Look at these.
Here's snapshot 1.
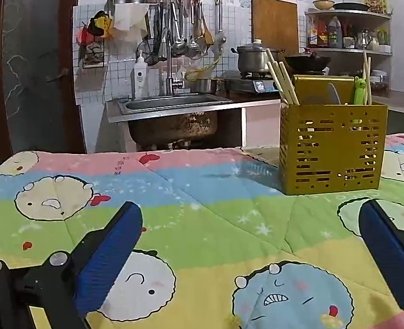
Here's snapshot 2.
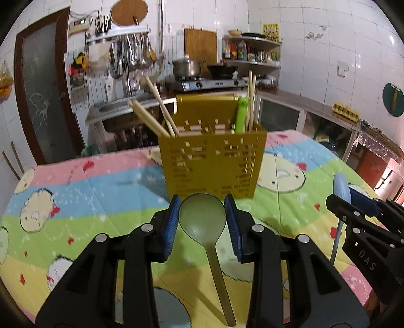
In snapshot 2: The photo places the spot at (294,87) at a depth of 153.7 cm.
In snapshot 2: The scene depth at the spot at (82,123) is 113.4 cm.
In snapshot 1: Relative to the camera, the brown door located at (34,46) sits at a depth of 124.7 cm.
